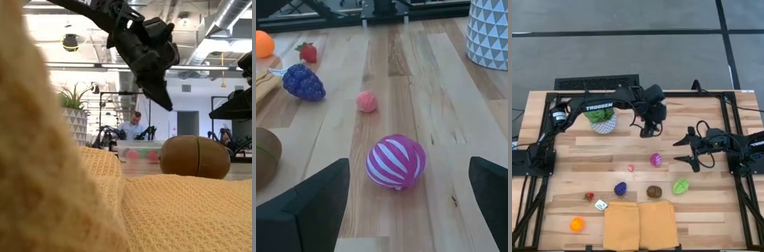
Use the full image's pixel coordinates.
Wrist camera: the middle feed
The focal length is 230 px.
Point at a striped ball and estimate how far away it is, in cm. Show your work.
Pixel: (396, 162)
Edges: (370, 149), (420, 174)
Apparent size = sqrt((420 - 370)^2 + (174 - 149)^2) = 56 px
Real size ≈ 4.8 cm
Distance from the camera = focal length * real size / apparent size = 230 * 4.8 / 56 = 19.7 cm
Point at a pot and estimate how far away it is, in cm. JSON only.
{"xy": [505, 33], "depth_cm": 32.9}
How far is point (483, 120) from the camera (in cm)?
28.2
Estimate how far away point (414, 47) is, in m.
0.47
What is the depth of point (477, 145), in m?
0.25
